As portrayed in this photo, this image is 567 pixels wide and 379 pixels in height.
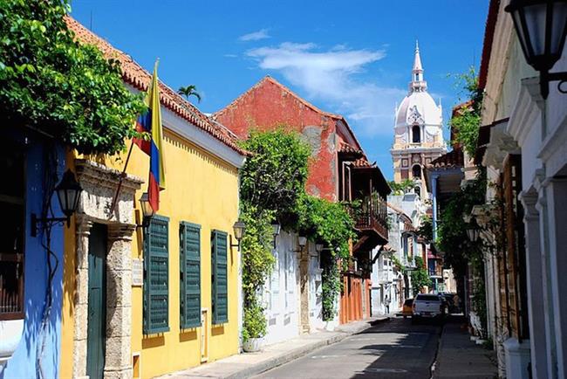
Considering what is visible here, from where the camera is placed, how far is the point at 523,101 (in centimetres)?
799

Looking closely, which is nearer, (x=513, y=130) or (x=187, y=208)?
(x=513, y=130)

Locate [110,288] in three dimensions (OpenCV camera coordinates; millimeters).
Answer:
(-2501, 1430, 11992)

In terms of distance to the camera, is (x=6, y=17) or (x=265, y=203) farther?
(x=265, y=203)

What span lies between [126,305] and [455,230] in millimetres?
10731

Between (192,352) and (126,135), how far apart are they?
21.8 feet

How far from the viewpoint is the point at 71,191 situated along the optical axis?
934 cm

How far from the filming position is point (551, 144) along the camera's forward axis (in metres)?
6.86

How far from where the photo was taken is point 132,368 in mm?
12312

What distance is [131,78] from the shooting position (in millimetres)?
12164

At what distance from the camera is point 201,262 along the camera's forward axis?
16094 millimetres

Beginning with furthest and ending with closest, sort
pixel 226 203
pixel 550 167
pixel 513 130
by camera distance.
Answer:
pixel 226 203
pixel 513 130
pixel 550 167

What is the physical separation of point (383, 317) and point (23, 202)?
42.5 m

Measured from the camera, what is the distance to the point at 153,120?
1156cm

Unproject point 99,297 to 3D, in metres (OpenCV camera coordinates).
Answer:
(-2.61, 1.53, 11.77)

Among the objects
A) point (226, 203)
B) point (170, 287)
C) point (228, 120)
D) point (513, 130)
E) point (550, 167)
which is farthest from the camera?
point (228, 120)

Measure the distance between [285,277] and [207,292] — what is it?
8387mm

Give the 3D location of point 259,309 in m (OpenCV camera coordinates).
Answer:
(-0.57, 2.85, 19.70)

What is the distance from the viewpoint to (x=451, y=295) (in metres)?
63.9

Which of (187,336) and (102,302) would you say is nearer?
(102,302)

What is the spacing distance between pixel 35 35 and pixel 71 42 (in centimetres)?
93

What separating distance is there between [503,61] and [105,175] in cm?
570

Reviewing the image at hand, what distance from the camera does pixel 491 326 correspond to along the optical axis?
21219mm
